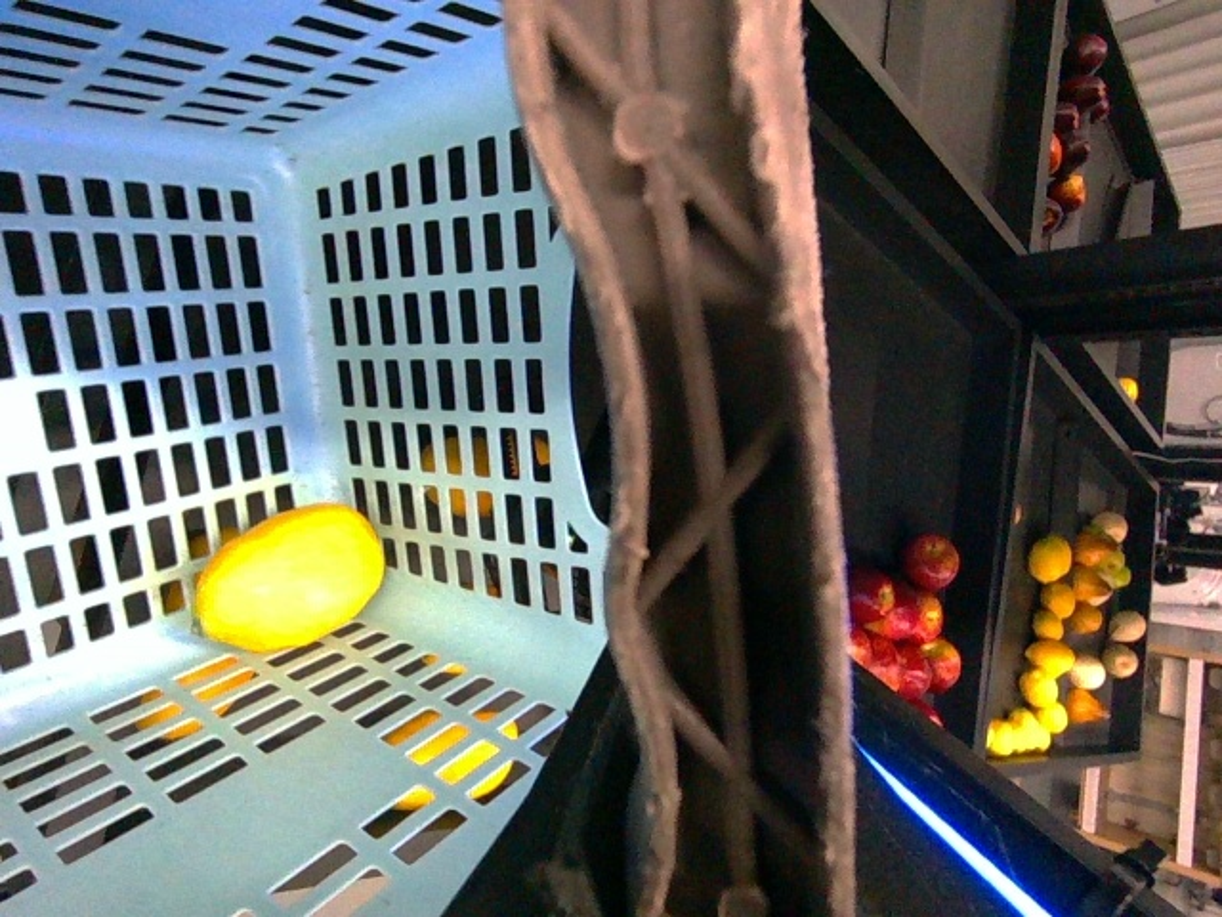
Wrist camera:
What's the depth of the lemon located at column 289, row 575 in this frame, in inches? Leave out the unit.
12.2
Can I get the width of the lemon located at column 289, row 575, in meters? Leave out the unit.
0.054
